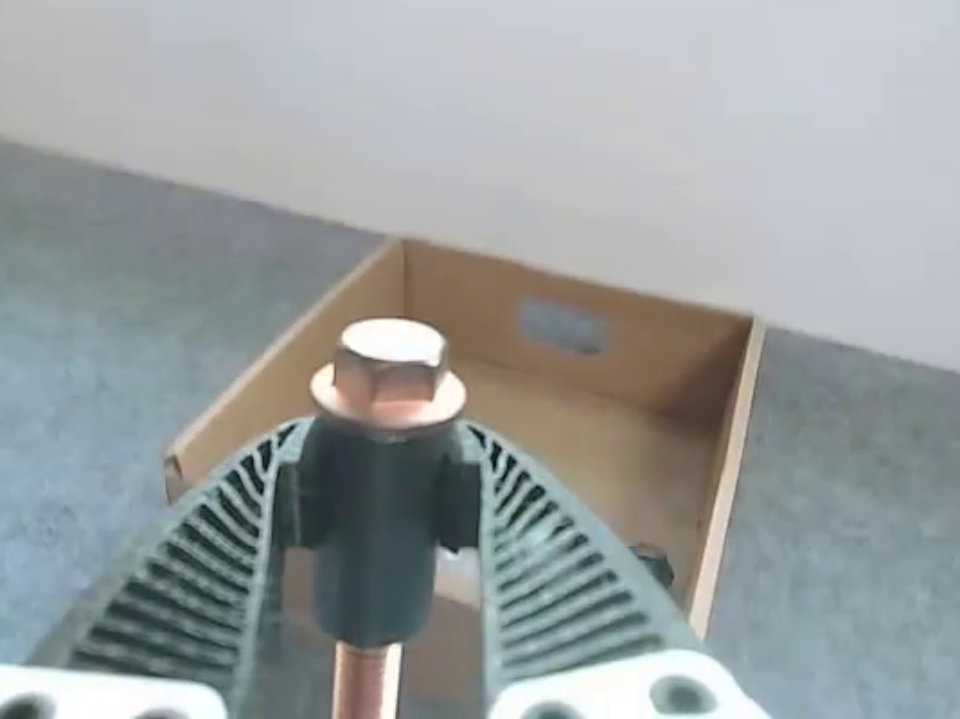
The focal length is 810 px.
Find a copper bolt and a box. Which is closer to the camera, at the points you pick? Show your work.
Copper bolt: pixel (367, 674), depth ≈ 12.7 cm
Box: pixel (622, 387), depth ≈ 42.5 cm
Comparison: 12.7 < 42.5
Closer to the camera: copper bolt
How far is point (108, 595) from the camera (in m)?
0.085
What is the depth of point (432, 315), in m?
0.448
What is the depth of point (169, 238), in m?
0.557
